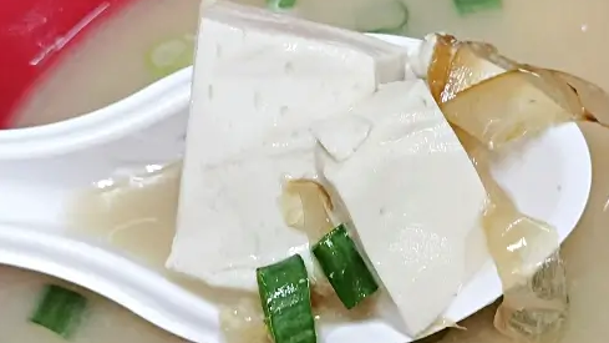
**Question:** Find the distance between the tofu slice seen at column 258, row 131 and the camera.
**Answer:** About 7.5 inches

